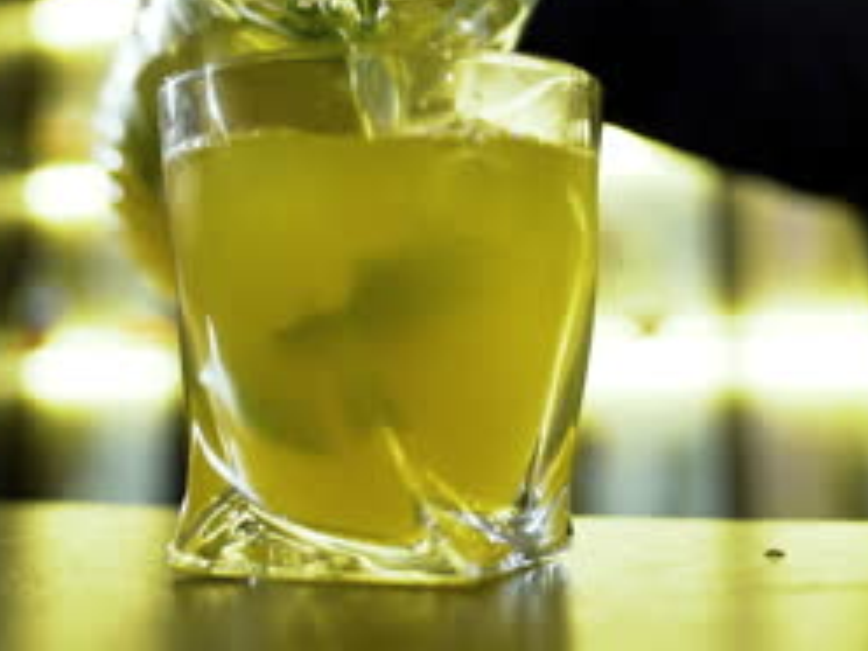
Operator: is the drinking glass at (379,306) thinner than 20cm across
Robot: yes
Operator: Guess the length of the faceted glass base at (362,561). (in centimeters)
Robot: 7.8
Operator: In this picture, how far from the camera is the drinking glass at (379,306), in centimeters?
Robot: 44.6
Operator: What's the overall length of the glass rim at (386,50), in centimeters?
Robot: 8.6
